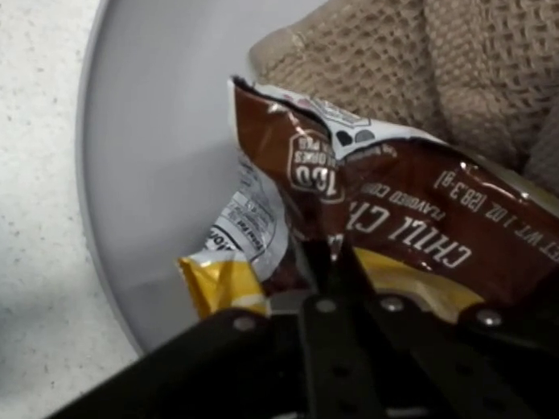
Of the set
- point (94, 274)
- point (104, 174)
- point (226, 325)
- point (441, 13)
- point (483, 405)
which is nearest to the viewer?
point (483, 405)

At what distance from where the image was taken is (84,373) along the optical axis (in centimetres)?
23.9

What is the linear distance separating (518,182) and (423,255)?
3.1 cm

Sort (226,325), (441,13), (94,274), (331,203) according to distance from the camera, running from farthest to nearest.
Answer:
(94,274), (441,13), (331,203), (226,325)

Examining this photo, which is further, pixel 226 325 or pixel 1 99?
pixel 1 99

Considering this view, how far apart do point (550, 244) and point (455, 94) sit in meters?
0.050

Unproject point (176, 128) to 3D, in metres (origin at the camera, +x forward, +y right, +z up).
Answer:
(0.209, -0.037, 0.029)

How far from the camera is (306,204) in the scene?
15.1cm

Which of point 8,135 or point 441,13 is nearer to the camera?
point 441,13

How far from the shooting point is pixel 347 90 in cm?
19.5

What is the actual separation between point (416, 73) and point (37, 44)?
135mm

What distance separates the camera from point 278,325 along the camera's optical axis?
4.85 inches

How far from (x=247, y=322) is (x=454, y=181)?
74 millimetres

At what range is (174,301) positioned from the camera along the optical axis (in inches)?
8.69

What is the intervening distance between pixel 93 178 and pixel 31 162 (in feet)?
0.111

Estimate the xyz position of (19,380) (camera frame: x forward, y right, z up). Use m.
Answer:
(0.243, -0.112, -0.074)

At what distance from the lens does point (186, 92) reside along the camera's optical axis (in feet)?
0.676

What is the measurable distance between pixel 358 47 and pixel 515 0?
4.6 centimetres

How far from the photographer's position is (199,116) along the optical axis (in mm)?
208

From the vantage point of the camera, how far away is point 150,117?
206 millimetres

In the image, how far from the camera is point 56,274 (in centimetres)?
23.0

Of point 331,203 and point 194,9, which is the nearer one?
point 331,203

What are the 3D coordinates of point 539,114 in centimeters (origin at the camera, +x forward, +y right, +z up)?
(17.0, 7.1, 2.6)
